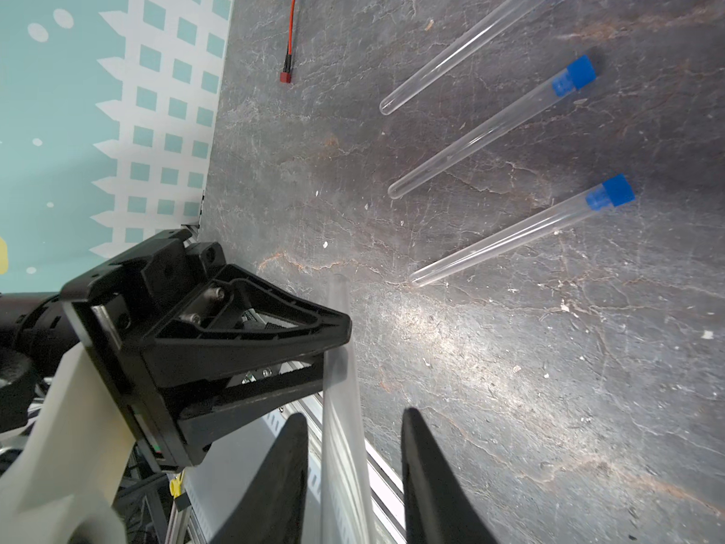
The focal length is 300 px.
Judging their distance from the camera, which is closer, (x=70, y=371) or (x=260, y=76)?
(x=70, y=371)

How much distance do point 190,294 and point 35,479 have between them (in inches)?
3.05

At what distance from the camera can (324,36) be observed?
34.7 cm

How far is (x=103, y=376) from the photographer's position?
0.413ft

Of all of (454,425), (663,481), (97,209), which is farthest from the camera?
(97,209)

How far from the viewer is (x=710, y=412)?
0.176 meters

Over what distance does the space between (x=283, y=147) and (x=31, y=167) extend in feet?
1.334

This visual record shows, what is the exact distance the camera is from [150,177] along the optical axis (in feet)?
1.848

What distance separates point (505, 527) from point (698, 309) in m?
0.196

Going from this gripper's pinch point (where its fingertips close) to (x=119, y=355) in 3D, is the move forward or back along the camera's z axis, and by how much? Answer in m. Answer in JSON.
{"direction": "forward", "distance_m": 0.024}

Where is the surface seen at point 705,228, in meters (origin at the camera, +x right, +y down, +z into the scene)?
(0.186, -0.022, 0.173)

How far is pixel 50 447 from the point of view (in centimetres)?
9.1

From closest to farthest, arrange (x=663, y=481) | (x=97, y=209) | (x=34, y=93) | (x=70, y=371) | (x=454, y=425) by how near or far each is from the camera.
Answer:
(x=70, y=371), (x=663, y=481), (x=454, y=425), (x=34, y=93), (x=97, y=209)

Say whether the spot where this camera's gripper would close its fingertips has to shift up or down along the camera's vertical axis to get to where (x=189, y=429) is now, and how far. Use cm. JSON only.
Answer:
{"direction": "down", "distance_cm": 1.8}

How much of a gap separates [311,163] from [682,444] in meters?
0.379

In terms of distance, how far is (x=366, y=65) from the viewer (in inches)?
12.26

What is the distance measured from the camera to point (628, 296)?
194 millimetres

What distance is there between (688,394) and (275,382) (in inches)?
9.00

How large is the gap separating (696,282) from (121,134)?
723mm

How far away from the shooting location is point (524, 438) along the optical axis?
236 mm

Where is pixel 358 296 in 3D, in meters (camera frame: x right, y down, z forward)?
(-0.005, 0.024, 0.333)

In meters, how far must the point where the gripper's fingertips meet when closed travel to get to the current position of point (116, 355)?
0.105

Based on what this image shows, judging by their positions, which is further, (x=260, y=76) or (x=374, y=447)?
(x=260, y=76)

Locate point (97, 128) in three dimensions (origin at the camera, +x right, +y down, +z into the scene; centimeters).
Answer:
(-43.8, -22.2, 47.8)

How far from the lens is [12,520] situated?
0.072 metres

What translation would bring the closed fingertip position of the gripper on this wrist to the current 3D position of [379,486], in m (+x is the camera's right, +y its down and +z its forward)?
(0.021, 0.162, 0.231)
